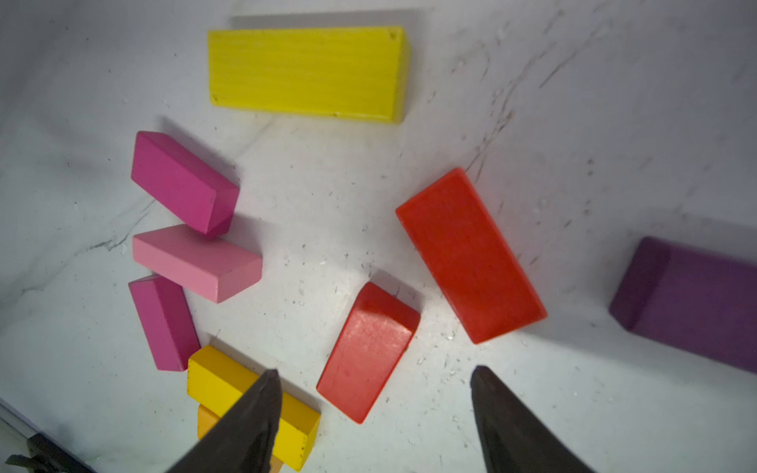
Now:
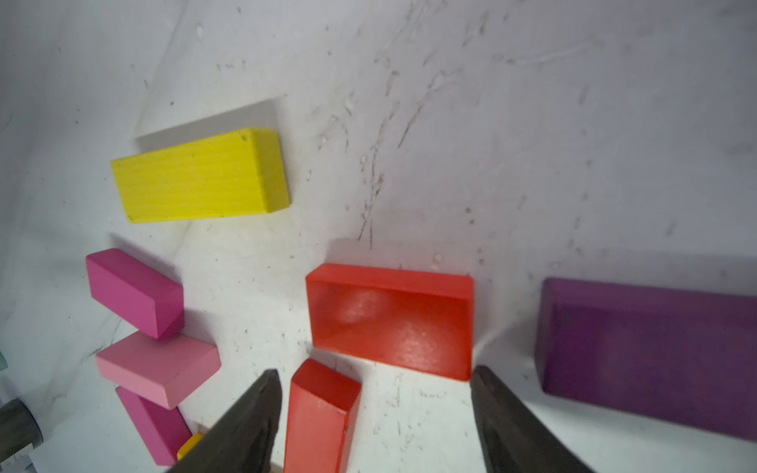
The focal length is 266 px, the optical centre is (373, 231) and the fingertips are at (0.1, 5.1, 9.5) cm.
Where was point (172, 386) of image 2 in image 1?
[222, 282]
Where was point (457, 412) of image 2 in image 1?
[512, 352]
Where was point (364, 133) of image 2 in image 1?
[508, 65]
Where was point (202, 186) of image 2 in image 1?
[322, 79]
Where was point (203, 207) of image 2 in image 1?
[314, 100]
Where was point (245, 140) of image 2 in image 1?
[392, 38]
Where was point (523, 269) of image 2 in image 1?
[624, 226]
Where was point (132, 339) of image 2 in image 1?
[172, 231]
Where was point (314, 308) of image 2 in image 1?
[404, 230]
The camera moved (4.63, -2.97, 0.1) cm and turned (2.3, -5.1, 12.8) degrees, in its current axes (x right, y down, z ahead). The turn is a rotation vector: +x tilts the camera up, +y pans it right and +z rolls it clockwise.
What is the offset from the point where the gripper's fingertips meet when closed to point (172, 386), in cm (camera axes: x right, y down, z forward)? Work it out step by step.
Same point in image 1: (222, 282)
Lens distortion: small
Without the rotation = (222, 282) rotated by (-2.3, 5.1, -12.8) degrees = (266, 319)
Parallax in x = 266 - 172 = 94 px
Pixels from centre = 266 - 373 = -107 px
Depth = (focal length · move right - pixels from centre · move ahead) / parallax = (266 · 4.63 - (-107) · 0.1) / 94 = (1231.58 - (-10.7)) / 94 = 1242.28 / 94 = 13.2 cm
Right of the camera ≈ -10.0 cm
Down from the camera ≈ 7.2 cm
From the fingertips = (right, down, depth) - fingertips = (-10.0, 7.2, 13.2) - (0.1, 5.1, 9.5) = (-10.1, 2.1, 3.7) cm
Would the fingertips close on that exact spot? no
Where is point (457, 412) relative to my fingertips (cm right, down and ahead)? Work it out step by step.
Same point in image 1: (512, 352)
Lens distortion: small
Without the rotation = (512, 352) rotated by (-2.3, 5.1, -12.8) degrees = (573, 333)
Parallax in x = 573 - 457 = 116 px
Pixels from centre = 573 - 373 = 200 px
Depth = (focal length · move right - pixels from centre · move ahead) / parallax = (266 · 4.63 - 200 · 0.1) / 116 = (1231.58 - 20) / 116 = 1211.58 / 116 = 10.4 cm
Right of the camera ≈ 3.3 cm
Down from the camera ≈ 6.6 cm
From the fingertips = (right, down, depth) - fingertips = (3.3, 6.6, 10.4) - (0.1, 5.1, 9.5) = (3.2, 1.5, 0.9) cm
Would the fingertips close on that exact spot? maybe
